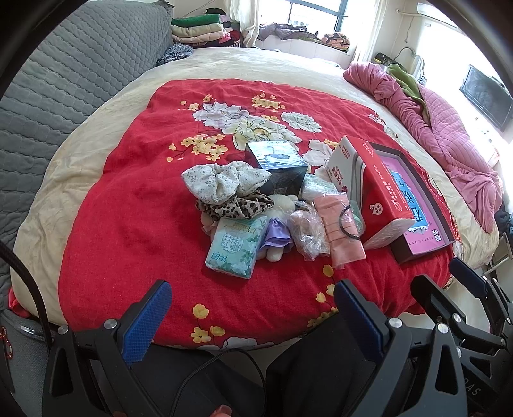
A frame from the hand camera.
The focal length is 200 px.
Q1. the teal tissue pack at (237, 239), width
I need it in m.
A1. It's about 0.051 m across.

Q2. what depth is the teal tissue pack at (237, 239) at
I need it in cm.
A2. Depth: 21.2 cm.

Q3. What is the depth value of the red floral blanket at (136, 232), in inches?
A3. Looks like 9.4 in.

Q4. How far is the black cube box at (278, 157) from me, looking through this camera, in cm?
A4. The depth is 27.3 cm.

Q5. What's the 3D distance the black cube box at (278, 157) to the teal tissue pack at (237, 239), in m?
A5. Straight line: 0.140 m.

